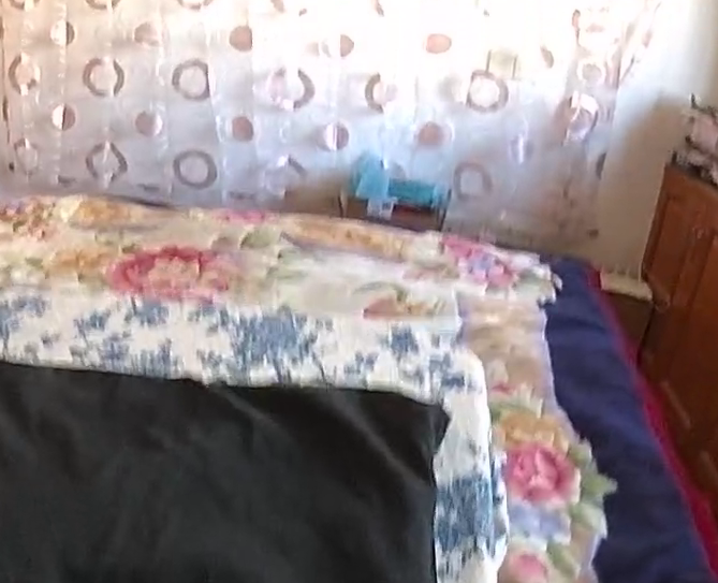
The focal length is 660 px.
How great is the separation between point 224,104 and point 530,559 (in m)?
1.764

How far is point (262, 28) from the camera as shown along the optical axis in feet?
6.360

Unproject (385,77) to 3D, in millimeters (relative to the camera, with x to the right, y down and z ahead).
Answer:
(86, -667, 1982)

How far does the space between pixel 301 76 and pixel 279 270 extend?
3.099ft

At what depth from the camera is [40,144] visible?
211.0 centimetres

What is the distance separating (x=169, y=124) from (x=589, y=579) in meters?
1.891

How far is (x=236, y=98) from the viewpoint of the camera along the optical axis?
2.032 metres

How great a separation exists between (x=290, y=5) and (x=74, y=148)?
86.0 centimetres

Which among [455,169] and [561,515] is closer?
[561,515]

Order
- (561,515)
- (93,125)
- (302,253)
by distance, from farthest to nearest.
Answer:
1. (93,125)
2. (302,253)
3. (561,515)

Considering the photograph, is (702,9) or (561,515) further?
(702,9)

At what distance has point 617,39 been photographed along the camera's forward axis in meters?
1.816

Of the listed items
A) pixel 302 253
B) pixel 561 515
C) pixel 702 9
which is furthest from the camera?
pixel 702 9

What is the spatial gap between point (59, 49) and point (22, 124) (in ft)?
0.996

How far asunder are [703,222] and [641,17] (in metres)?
0.660

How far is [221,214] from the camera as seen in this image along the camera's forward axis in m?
1.551

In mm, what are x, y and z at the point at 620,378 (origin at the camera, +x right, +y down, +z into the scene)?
(439, 126, 1053)

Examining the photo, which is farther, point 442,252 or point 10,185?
point 10,185

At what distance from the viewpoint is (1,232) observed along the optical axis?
4.451 ft

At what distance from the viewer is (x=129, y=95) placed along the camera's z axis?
2039 millimetres

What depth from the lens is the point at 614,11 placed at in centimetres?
178.5

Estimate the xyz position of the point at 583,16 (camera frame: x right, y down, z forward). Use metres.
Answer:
(0.657, -0.863, 1.807)

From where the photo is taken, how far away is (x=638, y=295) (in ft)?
6.428
